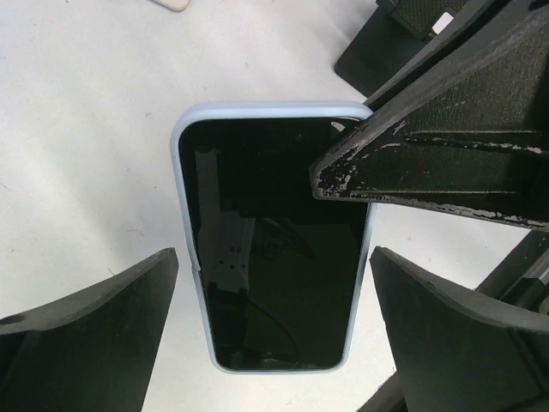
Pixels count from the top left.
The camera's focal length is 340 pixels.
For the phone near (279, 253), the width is 7.3 centimetres.
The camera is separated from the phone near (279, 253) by 14.1 centimetres.
